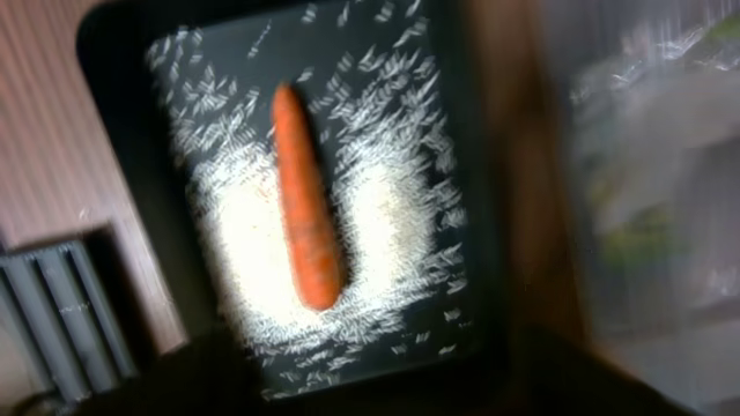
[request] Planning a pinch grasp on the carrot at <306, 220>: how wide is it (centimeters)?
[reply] 2.4 cm
